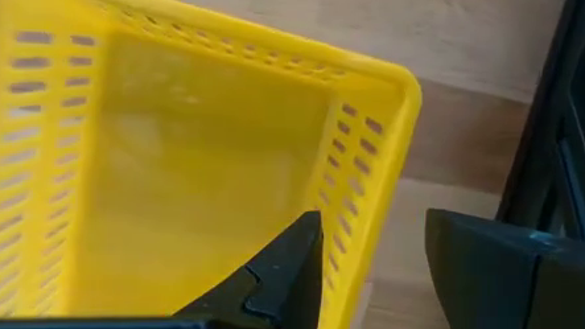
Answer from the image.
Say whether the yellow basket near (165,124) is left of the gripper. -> yes
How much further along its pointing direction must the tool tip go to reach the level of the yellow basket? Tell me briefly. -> Close to 7.1 centimeters.
